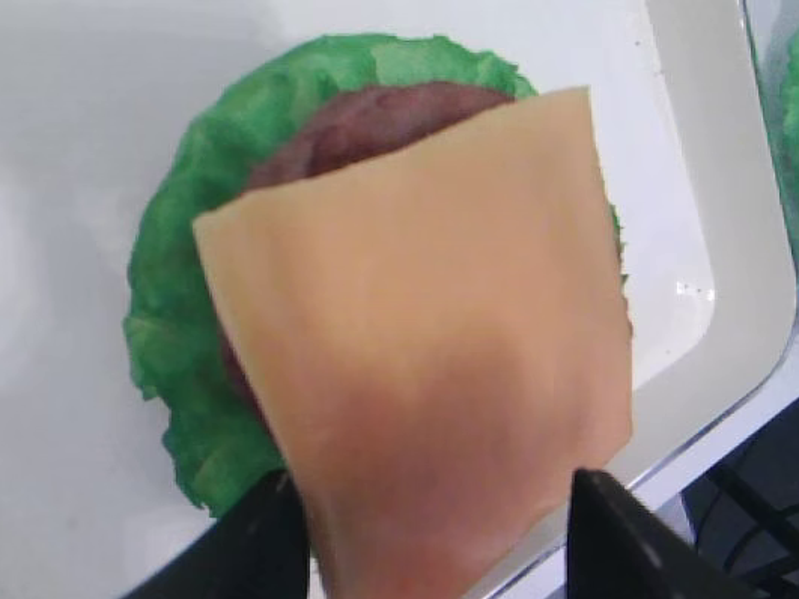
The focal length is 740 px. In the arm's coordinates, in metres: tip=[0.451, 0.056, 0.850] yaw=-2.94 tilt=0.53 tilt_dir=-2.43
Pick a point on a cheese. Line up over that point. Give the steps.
Cheese: at (422, 309)
Where the gripper would land: (441, 499)
Error right in the image: about -0.002 m
Error up in the image: about 0.031 m
Image right, in the arm's axes = (cos(yaw), sin(yaw)) = (cos(-2.94), sin(-2.94)) = (-0.980, -0.200)
Image up, in the arm's axes = (-sin(yaw), cos(yaw)) = (0.200, -0.980)
Move = error right * image right + error up * image up = -0.002 * (-0.980, -0.200) + 0.031 * (0.200, -0.980) = (0.008, -0.030) m
Target = tip + move = (0.451, 0.056) + (0.008, -0.030) = (0.459, 0.026) m
Distance to move = sqrt(0.008^2 + (-0.030)^2) = 0.031 m
Lined up before the move (within 0.02 m)? 0.031 >= 0.02, so no
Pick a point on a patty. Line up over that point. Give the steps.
Patty: at (364, 124)
Where the gripper would land: (441, 499)
Error right in the image: about -0.002 m
Error up in the image: about 0.063 m
Image right, in the arm's axes = (cos(yaw), sin(yaw)) = (cos(-2.94), sin(-2.94)) = (-0.980, -0.200)
Image up, in the arm's axes = (-sin(yaw), cos(yaw)) = (0.200, -0.980)
Move = error right * image right + error up * image up = -0.002 * (-0.980, -0.200) + 0.063 * (0.200, -0.980) = (0.015, -0.061) m
Target = tip + move = (0.451, 0.056) + (0.015, -0.061) = (0.466, -0.005) m
Distance to move = sqrt(0.015^2 + (-0.061)^2) = 0.063 m
Lined up before the move (within 0.02 m)? 0.063 >= 0.02, so no
